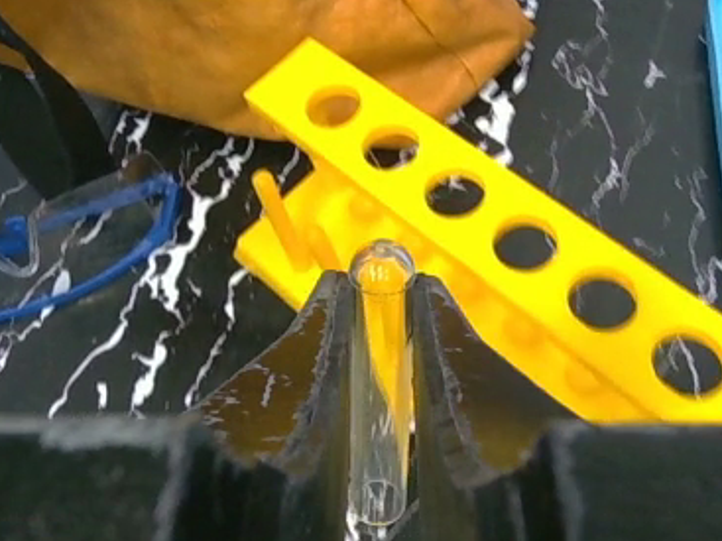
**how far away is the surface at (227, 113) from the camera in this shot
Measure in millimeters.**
About 383 millimetres.

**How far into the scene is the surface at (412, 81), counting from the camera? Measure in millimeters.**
Roughly 382 millimetres.

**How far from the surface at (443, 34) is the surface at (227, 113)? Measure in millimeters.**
114 millimetres

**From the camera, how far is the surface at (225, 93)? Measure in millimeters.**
Depth: 370 millimetres.

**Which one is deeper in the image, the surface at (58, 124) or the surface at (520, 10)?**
I think the surface at (520, 10).

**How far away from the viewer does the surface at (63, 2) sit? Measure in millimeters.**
Around 355 millimetres.

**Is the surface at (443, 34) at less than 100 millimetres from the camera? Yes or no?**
no

